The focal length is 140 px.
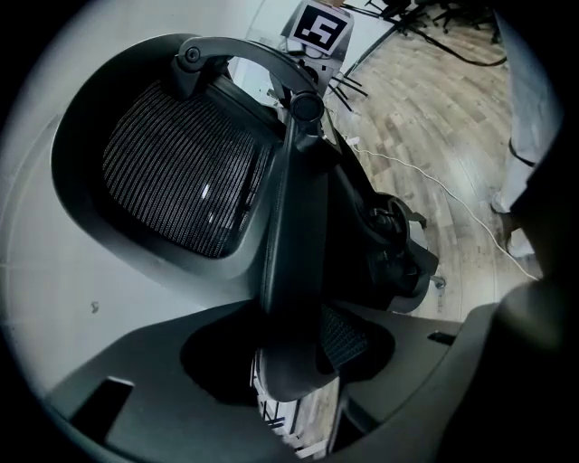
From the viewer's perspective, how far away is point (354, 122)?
143.5 cm

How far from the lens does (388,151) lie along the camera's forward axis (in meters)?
0.983

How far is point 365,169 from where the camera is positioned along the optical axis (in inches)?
47.29

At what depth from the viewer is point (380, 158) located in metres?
1.057

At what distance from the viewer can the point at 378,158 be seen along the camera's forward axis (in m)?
1.076

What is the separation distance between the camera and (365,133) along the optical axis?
1242mm

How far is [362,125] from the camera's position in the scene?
130.6 cm

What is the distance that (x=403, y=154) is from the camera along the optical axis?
0.851 meters
